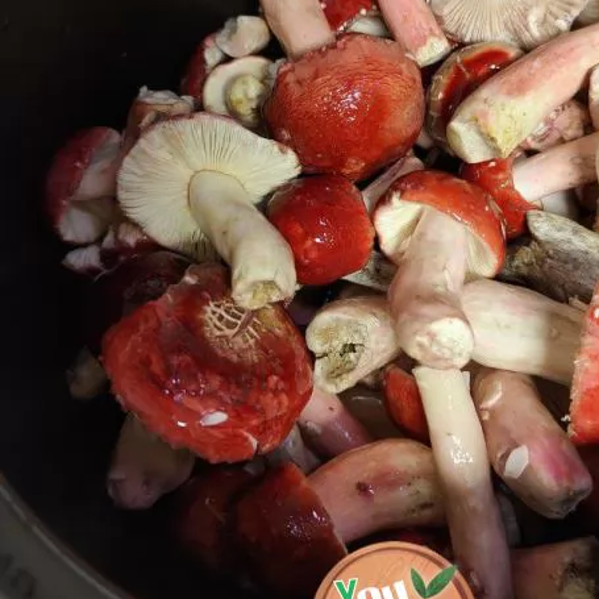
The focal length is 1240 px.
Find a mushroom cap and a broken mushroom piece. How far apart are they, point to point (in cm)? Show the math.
Mushroom cap: pixel (211, 369), depth ~ 32.1 cm
Broken mushroom piece: pixel (469, 498), depth ~ 34.3 cm
Difference across the image ~ 7.9 cm
Depth difference = 34.3 - 32.1 = 2.2 cm
Distance = sqrt(difference across the image**2 + depth difference**2) = sqrt(7.9**2 + 2.2**2) = 8.2 cm
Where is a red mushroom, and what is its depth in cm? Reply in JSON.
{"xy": [572, 58], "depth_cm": 38.2}
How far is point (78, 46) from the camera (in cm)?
37.6
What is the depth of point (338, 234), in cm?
35.9
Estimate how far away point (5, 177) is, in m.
0.359
